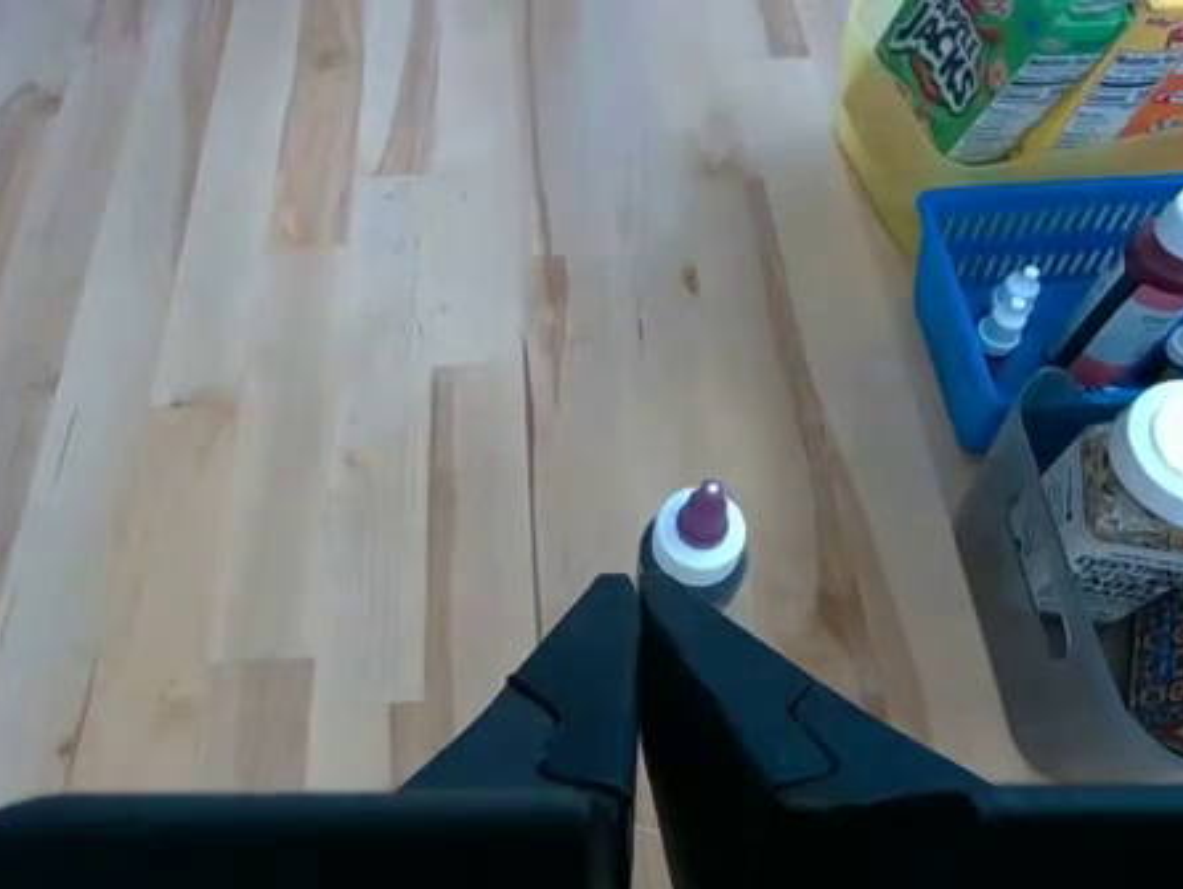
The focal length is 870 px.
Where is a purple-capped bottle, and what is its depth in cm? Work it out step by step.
Pixel: (693, 542)
Endpoints: (659, 514), (746, 558)
Span in the image = sqrt((746 - 659)^2 + (558 - 514)^2) = 97 px
True span: about 2.9 cm
Distance from the camera = focal length * true span / span in the image = 870 * 2.9 / 97 = 26.0 cm
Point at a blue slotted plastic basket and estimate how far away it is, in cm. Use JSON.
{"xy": [1059, 226], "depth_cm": 38.9}
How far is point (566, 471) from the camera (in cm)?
37.8
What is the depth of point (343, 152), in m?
0.477
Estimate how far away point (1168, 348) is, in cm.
36.6
